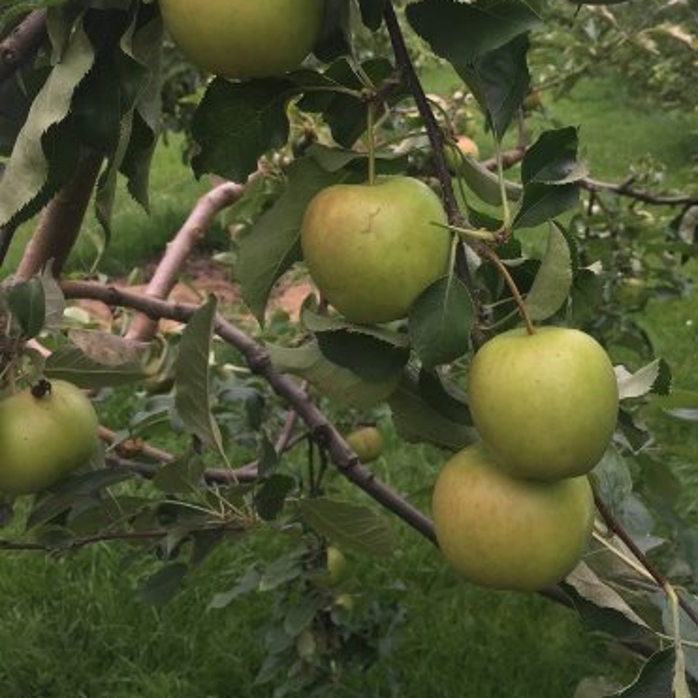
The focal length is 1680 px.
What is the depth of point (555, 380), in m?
0.65
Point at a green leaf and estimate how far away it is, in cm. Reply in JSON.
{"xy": [196, 377], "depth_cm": 87.0}
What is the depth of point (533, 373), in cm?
64.7
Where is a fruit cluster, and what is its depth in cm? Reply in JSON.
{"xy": [527, 460], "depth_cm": 65.5}
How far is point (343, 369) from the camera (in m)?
0.71
